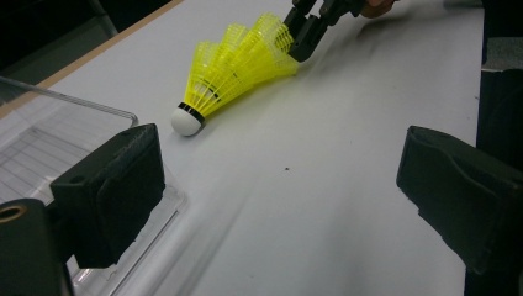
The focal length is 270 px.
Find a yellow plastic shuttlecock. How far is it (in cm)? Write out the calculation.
Pixel: (237, 63)
Opposite edges: (185, 95), (289, 32)
Apparent size = √((289 − 185)² + (95 − 32)²) = 122 px
Actual size ≈ 11.6 cm
Distance = focal length × actual size / apparent size = 270 × 11.6 / 122 = 25.7 cm
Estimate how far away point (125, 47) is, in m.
0.437
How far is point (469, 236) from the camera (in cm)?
6.6
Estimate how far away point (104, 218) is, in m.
0.067
